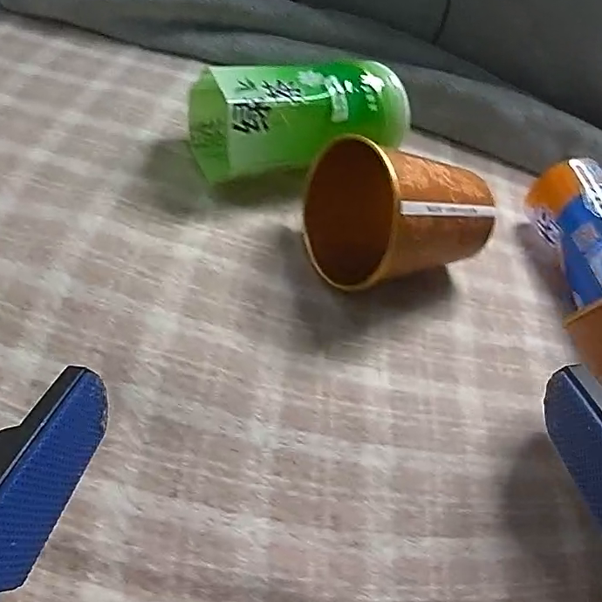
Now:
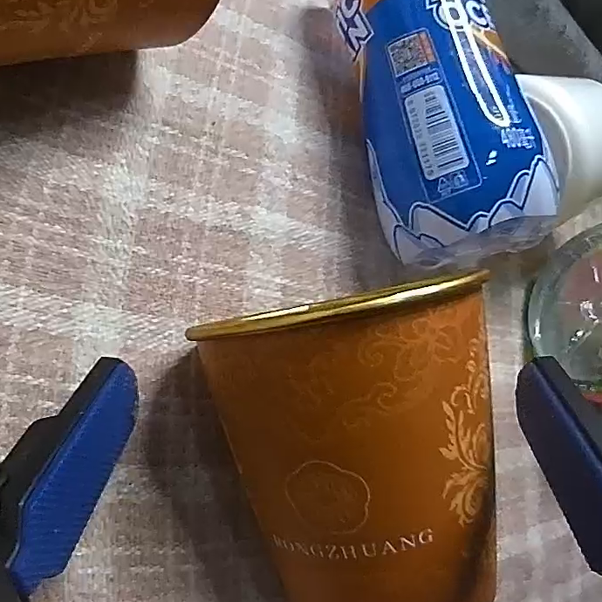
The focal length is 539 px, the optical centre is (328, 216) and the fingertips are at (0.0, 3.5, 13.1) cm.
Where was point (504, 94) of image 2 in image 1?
out of view
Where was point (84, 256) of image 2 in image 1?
[454, 364]
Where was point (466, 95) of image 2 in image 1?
out of view
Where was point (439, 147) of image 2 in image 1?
out of view
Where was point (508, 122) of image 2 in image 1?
out of view
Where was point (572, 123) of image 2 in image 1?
out of view
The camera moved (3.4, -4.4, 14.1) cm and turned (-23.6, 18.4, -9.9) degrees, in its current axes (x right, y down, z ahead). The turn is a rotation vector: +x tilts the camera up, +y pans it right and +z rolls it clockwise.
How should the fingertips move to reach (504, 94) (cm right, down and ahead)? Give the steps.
Match in image 1: out of view, so can't triangulate
Depth ≈ 16.8 cm
Right of the camera ≈ 5.8 cm
Down from the camera ≈ -4.0 cm
Offset = (right, down, depth) - fingertips = (5.8, -4.0, 16.8) - (0.0, 3.5, 13.1) = (5.8, -7.5, 3.7) cm
If I closed now, would that point be between the fingertips? no
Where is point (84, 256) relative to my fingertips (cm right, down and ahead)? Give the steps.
Match in image 1: (454, 364)
Lens distortion: too large to triangulate
Depth ≈ 12.3 cm
Right of the camera ≈ -6.0 cm
Down from the camera ≈ 1.0 cm
Offset = (right, down, depth) - fingertips = (-6.0, 1.0, 12.3) - (0.0, 3.5, 13.1) = (-6.0, -2.5, -0.8) cm
If I closed now, would that point be between the fingertips? no
